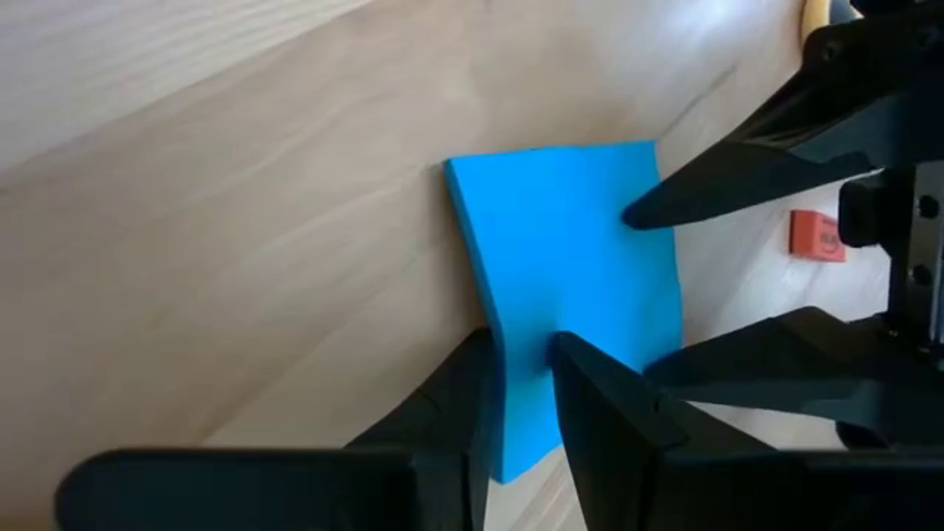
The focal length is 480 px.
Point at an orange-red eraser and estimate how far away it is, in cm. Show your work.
Position in the image: (814, 227)
Edge pixels: (816, 259), (819, 213)
Apparent size = √((819 − 816)² + (259 − 213)²) = 46 px
Real size ≈ 2.1 cm
Distance from the camera = focal length × real size ÷ apparent size = 480 × 2.1 ÷ 46 = 21.9 cm
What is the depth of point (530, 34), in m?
0.111
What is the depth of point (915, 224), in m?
0.125
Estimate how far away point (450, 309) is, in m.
0.101
